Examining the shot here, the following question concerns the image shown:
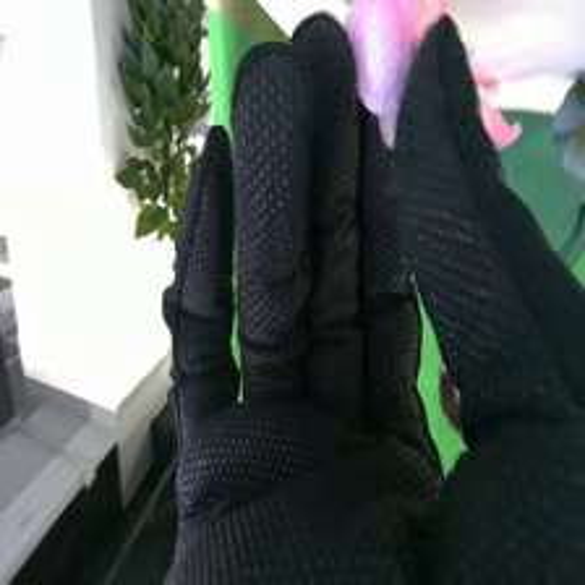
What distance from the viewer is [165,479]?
108.34 inches

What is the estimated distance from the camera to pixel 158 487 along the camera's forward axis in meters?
2.70
